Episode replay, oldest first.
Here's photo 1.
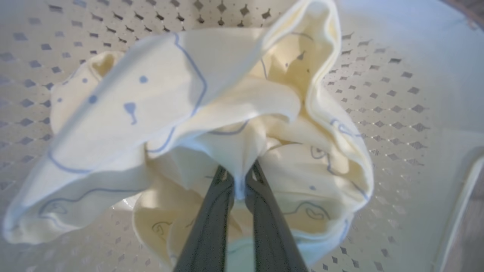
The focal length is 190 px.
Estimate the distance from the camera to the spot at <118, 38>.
13.6 cm

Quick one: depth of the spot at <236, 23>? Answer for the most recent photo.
11.7 cm

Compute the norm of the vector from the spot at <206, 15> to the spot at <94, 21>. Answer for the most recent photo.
7.8 cm

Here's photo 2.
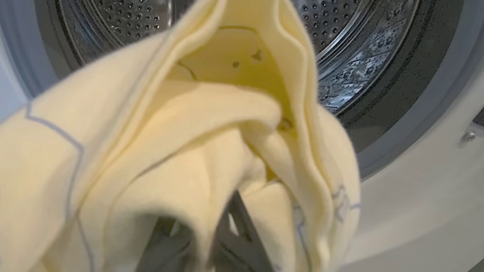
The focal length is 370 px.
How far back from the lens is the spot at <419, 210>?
33.9 cm

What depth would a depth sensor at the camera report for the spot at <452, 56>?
25.9 cm

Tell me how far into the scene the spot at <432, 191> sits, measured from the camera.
33.2 cm

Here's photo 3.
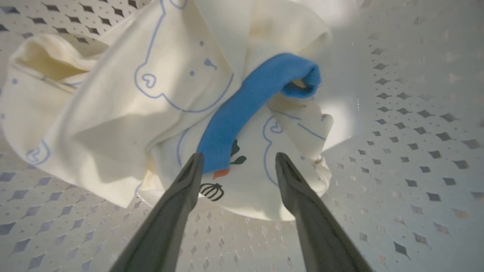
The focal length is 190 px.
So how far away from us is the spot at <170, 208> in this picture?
6.8 cm

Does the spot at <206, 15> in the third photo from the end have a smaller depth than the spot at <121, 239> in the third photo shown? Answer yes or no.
Yes

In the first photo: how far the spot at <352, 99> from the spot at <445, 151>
6.2 cm

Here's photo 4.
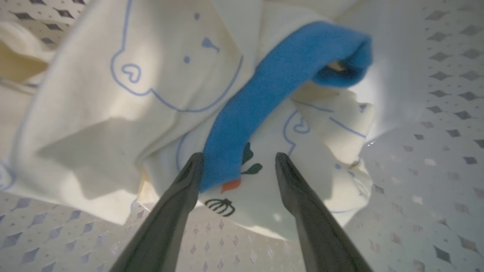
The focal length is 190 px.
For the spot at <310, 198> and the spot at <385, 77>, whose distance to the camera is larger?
The spot at <385, 77>

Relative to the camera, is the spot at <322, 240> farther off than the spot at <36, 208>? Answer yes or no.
No

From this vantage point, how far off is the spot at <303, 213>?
7.1 cm

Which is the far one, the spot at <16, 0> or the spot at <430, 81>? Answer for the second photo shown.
The spot at <430, 81>

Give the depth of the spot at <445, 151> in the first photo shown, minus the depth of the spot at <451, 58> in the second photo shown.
-16.4 cm

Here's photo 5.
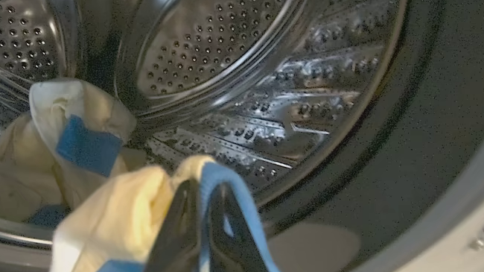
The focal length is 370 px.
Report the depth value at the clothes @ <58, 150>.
36.3 cm

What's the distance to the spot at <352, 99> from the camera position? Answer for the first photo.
13.8 cm

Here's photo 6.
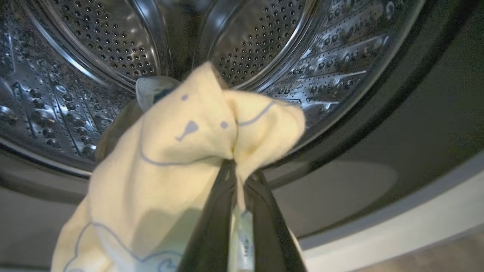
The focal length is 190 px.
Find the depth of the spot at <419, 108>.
10.7 cm

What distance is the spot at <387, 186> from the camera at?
11.2 cm

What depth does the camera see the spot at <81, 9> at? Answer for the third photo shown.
11.3 cm

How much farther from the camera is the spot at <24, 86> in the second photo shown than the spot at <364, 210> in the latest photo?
14.1 cm

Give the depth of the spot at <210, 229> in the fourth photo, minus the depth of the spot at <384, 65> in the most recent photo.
2.3 cm

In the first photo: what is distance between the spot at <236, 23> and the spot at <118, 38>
9.2 cm

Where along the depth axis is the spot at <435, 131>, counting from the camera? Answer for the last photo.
9.7 cm

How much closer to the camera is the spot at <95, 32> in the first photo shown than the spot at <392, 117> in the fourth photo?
4.2 cm

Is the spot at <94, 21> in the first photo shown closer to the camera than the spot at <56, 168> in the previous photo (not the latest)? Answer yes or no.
Yes

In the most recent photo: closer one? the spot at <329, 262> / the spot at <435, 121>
The spot at <435, 121>

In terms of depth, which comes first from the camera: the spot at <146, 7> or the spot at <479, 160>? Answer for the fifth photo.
The spot at <479, 160>

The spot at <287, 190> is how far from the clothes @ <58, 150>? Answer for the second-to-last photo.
24.2 cm

